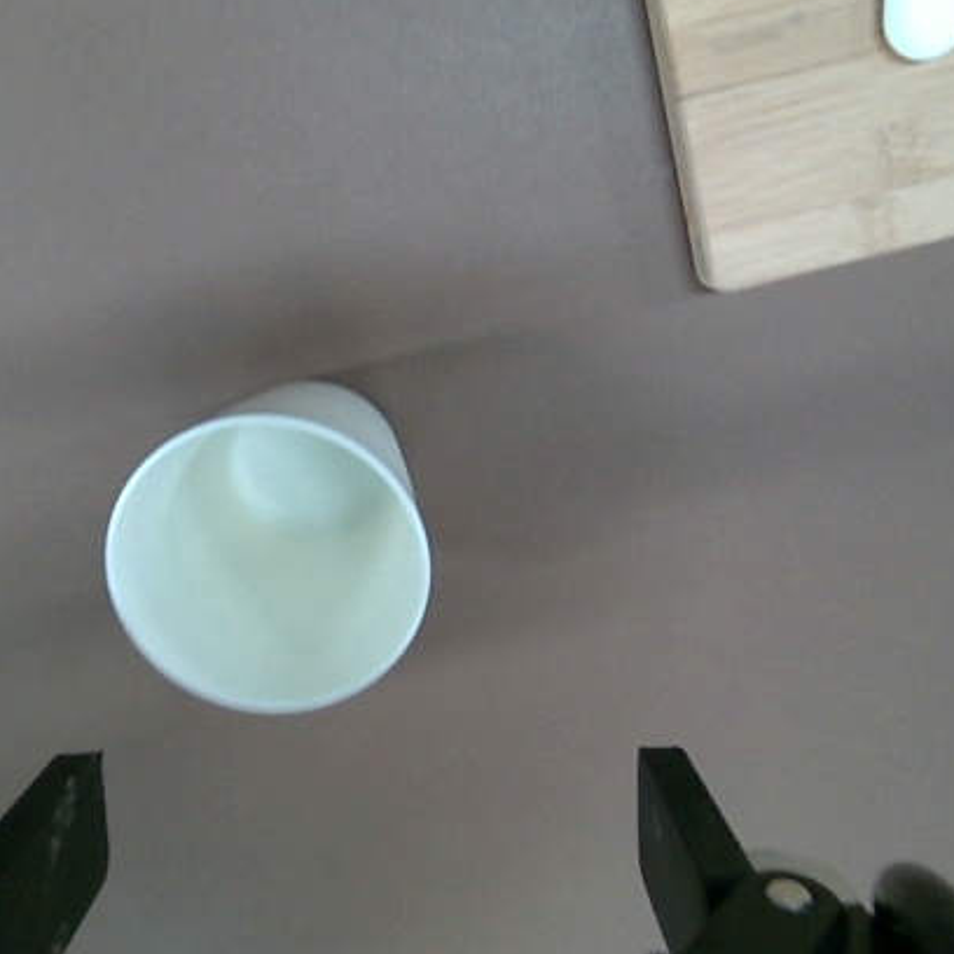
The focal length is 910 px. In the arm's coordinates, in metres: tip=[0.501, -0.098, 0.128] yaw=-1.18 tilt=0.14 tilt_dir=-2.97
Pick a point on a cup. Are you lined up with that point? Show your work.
Cup: at (267, 552)
Going straight down, the gripper lands at: (394, 596)
Error right in the image ≈ -0.042 m
Error up in the image ≈ -0.008 m (as if seen from straight overhead; perspective puts the point's pixel above the landing spot)
Image right, in the arm's axes = (cos(yaw), sin(yaw)) = (cos(-1.18), sin(-1.18)) = (0.381, -0.925)
Image up, in the arm's axes = (-sin(yaw), cos(yaw)) = (0.925, 0.381)
Move = error right × image right + error up × image up = -0.042 × (0.381, -0.925) + (-0.008) × (0.925, 0.381) = (-0.023, 0.036) m
Goal = tip + move = (0.501, -0.098) + (-0.023, 0.036) = (0.478, -0.062) m
Length of the move = √((-0.023)² + 0.036²) = 0.043 m
Lined up (within 0.02 m)? 0.043 ≥ 0.02, so no
